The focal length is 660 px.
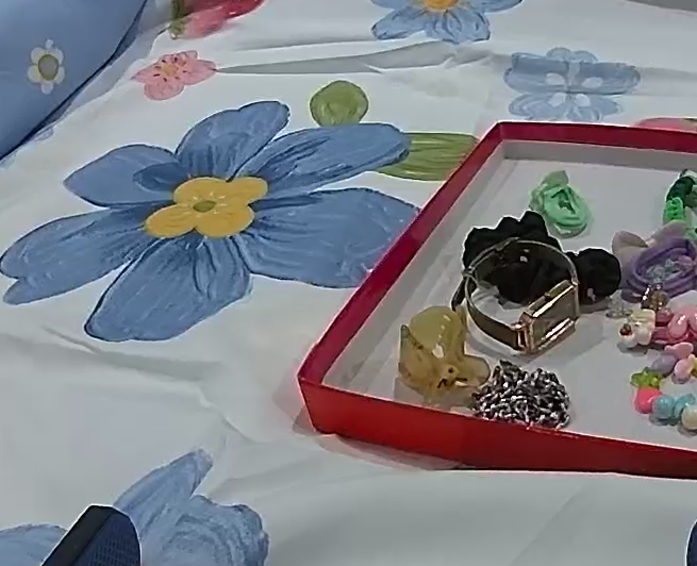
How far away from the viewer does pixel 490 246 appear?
0.338 m

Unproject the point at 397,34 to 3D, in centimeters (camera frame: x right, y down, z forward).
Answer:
(4.1, -22.9, 57.5)

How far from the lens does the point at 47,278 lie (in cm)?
39.0

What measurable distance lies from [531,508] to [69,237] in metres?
0.362

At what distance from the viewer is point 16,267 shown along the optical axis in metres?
0.402

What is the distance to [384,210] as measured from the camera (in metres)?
0.399

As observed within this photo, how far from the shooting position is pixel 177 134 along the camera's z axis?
0.524m

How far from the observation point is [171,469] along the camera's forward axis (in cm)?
22.2

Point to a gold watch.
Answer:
(529,306)

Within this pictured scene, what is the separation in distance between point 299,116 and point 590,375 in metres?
0.337

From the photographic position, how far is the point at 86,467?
25.1cm

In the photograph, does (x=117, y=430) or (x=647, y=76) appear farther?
(x=647, y=76)

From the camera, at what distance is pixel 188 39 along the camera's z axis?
2.118ft

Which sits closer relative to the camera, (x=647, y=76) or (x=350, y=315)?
(x=350, y=315)

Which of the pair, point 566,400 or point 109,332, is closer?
point 566,400

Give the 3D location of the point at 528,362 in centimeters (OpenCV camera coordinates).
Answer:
(7.9, 3.5, 28.2)

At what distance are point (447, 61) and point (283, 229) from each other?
25.1 cm

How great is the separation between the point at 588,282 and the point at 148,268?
0.250 m
